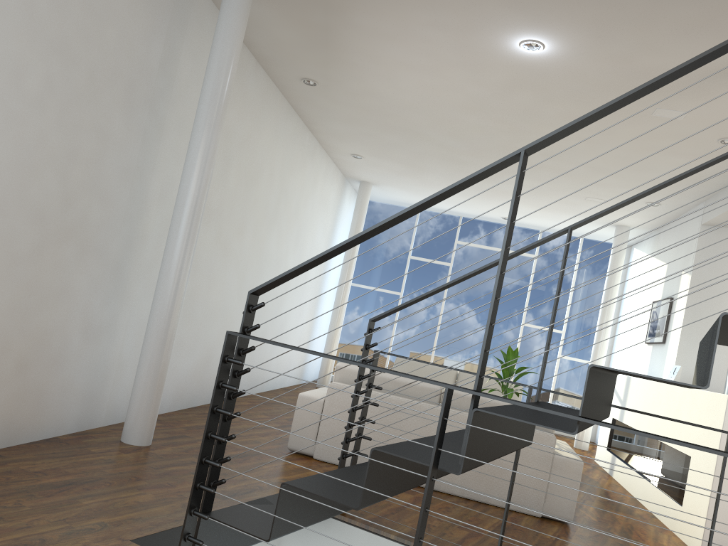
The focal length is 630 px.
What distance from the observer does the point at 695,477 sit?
3.50 m

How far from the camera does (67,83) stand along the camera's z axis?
100 inches

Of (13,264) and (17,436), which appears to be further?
(17,436)

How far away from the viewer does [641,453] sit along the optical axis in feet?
15.2

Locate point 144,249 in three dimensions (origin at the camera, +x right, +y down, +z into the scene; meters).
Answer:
(-1.17, -0.21, 3.36)

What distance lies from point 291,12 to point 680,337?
3967 mm

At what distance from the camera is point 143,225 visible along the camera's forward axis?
10.9 feet

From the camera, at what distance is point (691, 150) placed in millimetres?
4228

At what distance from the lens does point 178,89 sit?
3.37 metres

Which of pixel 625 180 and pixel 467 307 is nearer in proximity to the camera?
pixel 625 180

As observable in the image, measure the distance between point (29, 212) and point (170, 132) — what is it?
108 centimetres

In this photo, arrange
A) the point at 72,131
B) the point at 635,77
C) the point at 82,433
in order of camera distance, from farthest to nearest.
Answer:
the point at 635,77 → the point at 82,433 → the point at 72,131

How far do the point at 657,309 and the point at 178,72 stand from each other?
474 cm

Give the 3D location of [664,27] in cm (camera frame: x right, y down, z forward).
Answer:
(136, -119, 285)

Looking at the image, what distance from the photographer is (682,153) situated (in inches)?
170

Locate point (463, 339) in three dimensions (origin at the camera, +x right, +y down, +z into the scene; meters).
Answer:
(1.25, 0.63, 7.92)

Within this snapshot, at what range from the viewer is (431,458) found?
153 cm

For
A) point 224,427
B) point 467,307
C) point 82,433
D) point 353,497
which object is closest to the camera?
point 353,497

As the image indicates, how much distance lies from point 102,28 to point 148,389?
1.65 m

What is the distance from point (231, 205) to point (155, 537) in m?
2.69

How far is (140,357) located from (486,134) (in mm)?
3028

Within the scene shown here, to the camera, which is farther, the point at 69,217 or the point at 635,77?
the point at 635,77

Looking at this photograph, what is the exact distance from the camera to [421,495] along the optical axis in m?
3.27
